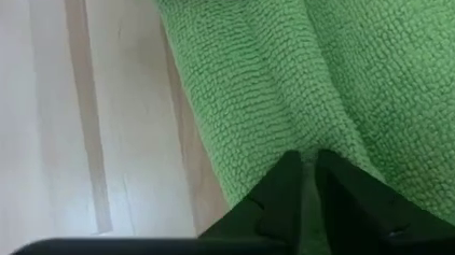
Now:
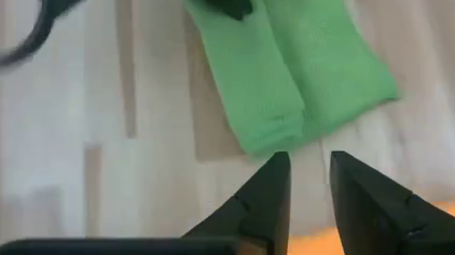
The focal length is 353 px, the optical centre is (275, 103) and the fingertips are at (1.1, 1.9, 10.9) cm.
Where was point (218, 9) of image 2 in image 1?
out of view
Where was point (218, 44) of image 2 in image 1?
[195, 46]
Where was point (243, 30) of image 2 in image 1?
[240, 9]
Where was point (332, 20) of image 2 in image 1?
out of view
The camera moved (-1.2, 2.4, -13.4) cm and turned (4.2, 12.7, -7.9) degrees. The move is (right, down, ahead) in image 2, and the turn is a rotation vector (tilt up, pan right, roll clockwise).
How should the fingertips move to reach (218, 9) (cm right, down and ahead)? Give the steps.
Same point in image 1: out of view, so can't triangulate
Estimated depth ≈ 24.8 cm
Right of the camera = (x - centre x) * depth / focal length = (218 - 275) * 24.8 / 353 = -4.0 cm
Down from the camera = (y - centre y) * depth / focal length = (9 - 103) * 24.8 / 353 = -6.6 cm
From the fingertips = (right, down, depth) - fingertips = (-4.0, -6.6, 24.8) - (1.1, 1.9, 10.9) = (-5.1, -8.5, 13.9) cm
Between the fingers? no
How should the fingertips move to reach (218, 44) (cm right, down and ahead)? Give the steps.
Same point in image 1: (195, 46)
Lens distortion: small
Without the rotation = (195, 46) rotated by (-4.2, -12.7, 7.9) degrees = (116, 52)
Parallax in x = 116 - 218 = -102 px
Pixels from centre = 116 - 275 = -159 px
Depth = (focal length * move right - pixels from centre * move ahead) / parallax = (353 * (-1.2) - (-159) * (-13.4)) / (-102) = (-423.6 - 2130.6) / (-102) = -2554.2 / (-102) = 25.0 cm
Right of the camera = (x - centre x) * depth / focal length = (218 - 275) * 25.0 / 353 = -4.0 cm
Down from the camera = (y - centre y) * depth / focal length = (44 - 103) * 25.0 / 353 = -4.2 cm
From the fingertips = (right, down, depth) - fingertips = (-4.0, -4.2, 25.0) - (1.1, 1.9, 10.9) = (-5.1, -6.1, 14.1) cm
Between the fingers? no
